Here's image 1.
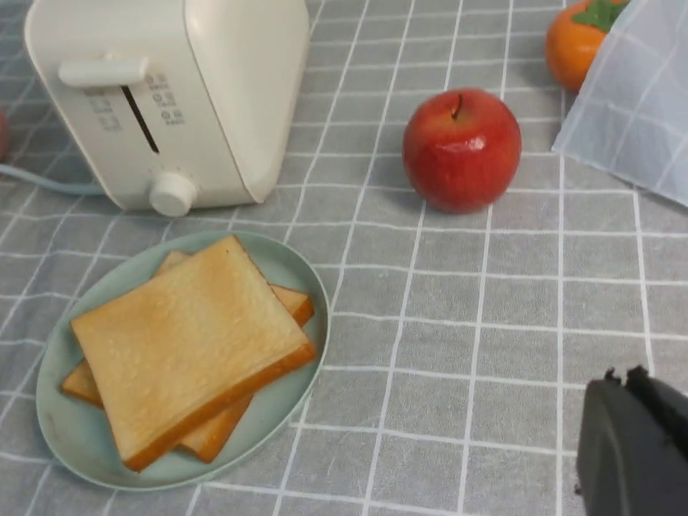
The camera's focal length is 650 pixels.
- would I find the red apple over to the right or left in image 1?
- Right.
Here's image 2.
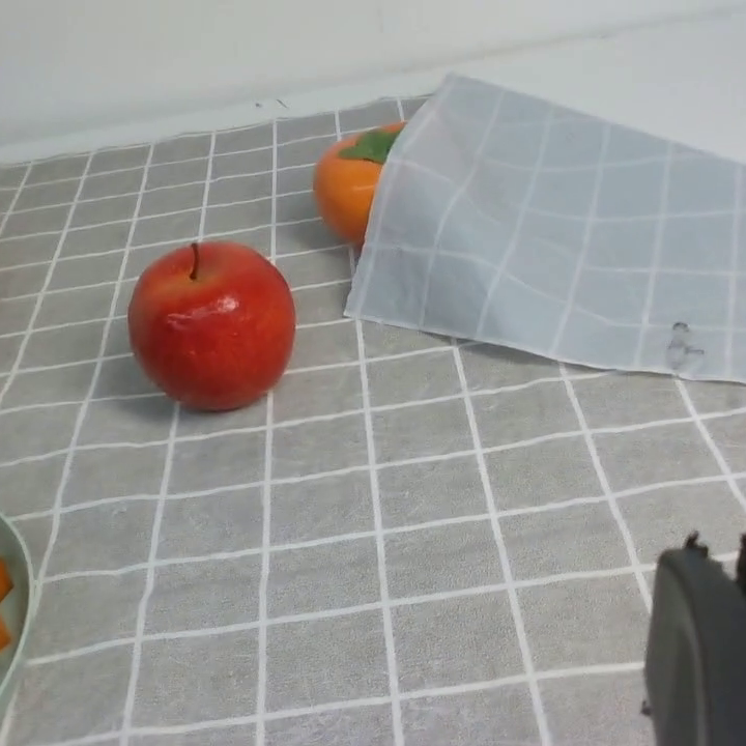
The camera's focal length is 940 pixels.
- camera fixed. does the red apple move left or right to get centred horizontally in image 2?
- Right.
